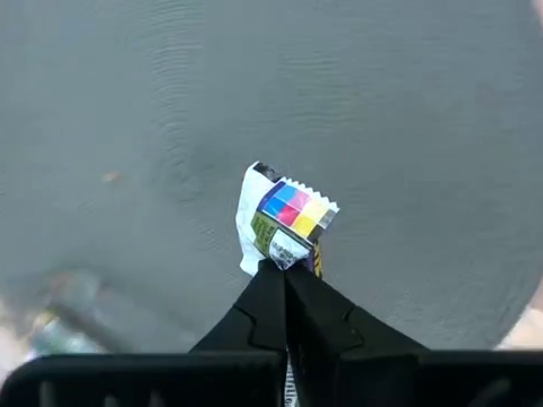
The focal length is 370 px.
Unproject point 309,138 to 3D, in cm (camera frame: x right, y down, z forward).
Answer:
(2.0, -3.5, 19.8)

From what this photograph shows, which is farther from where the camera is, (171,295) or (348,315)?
(171,295)

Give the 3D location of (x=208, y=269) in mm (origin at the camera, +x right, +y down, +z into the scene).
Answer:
(-39, 40, 220)

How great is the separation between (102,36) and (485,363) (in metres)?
0.250

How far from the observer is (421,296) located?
0.195m

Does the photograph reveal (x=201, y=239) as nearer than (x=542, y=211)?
No

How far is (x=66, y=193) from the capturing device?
23.7cm

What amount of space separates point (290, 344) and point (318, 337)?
0.023 m

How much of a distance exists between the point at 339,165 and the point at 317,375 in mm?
139

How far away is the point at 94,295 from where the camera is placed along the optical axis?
9.53 inches

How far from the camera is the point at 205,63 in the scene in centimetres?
20.6

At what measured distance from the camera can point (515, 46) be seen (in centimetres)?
17.4

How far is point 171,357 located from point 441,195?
0.180 metres

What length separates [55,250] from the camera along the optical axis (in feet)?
0.803

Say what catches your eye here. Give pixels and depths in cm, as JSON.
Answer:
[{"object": "round grey woven mat", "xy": [220, 147], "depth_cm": 21.0}]

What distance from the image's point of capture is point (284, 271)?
97 mm

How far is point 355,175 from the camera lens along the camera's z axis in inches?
7.69

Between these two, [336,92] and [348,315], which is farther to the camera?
[336,92]
